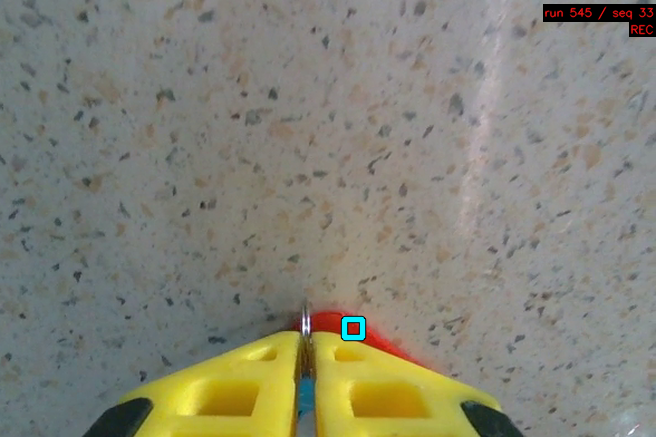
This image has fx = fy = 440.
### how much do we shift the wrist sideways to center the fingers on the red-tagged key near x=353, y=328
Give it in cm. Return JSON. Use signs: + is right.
{"right_cm": 1.1}

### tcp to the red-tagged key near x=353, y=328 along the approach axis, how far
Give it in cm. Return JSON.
{"answer_cm": 1.1}

